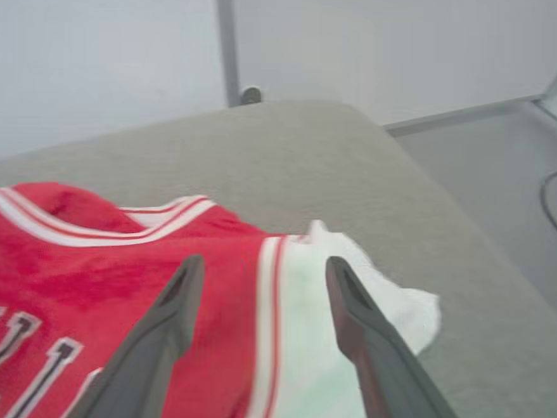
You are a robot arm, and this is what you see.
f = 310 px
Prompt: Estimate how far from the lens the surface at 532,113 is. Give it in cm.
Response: Around 105.4 cm

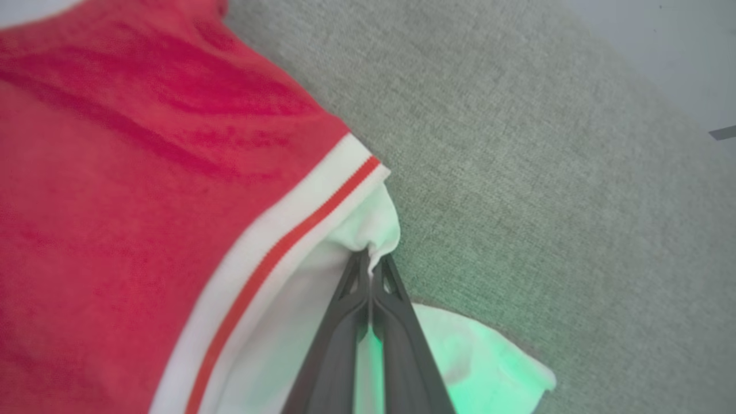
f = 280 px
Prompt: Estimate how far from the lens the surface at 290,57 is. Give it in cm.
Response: Around 10.6 cm

